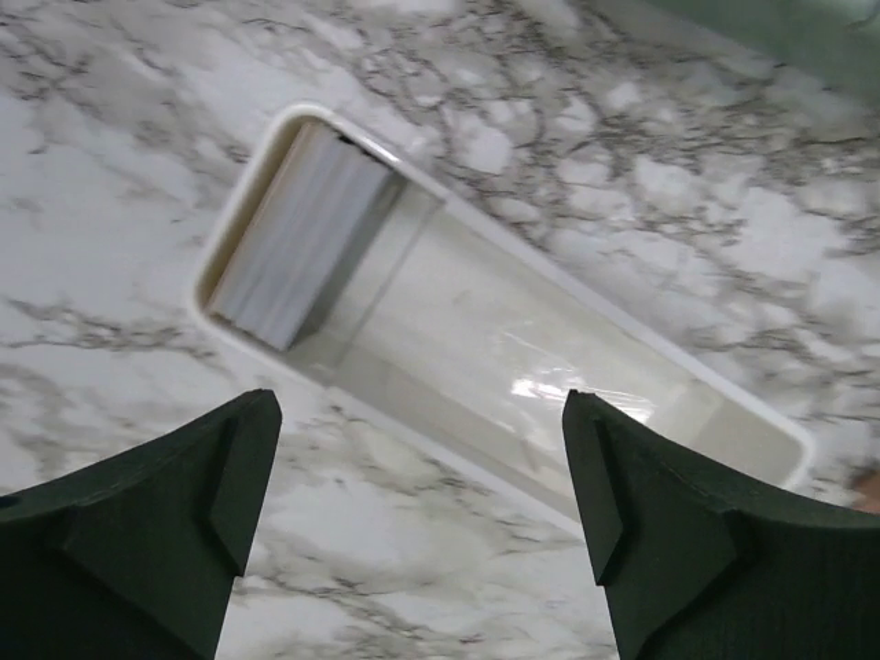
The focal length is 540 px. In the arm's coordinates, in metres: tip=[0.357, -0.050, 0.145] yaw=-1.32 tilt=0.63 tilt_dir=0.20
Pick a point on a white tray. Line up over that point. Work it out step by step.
White tray: at (457, 340)
Where the gripper would land: (420, 312)
Offset right in the image ≈ 0.019 m
Offset up in the image ≈ -0.015 m
Image right, in the arm's axes = (cos(yaw), sin(yaw)) = (cos(-1.32), sin(-1.32)) = (0.248, -0.969)
Image up, in the arm's axes = (-sin(yaw), cos(yaw)) = (0.969, 0.248)
Move = offset right × image right + offset up × image up = 0.019 × (0.248, -0.969) + (-0.015) × (0.969, 0.248) = (-0.010, -0.022) m
Target = tip + move = (0.357, -0.050) + (-0.010, -0.022) = (0.347, -0.072) m
Distance to move = √((-0.010)² + (-0.022)²) = 0.024 m
Lined up to begin with (within 0.02 m)? 0.024 ≥ 0.02, so no
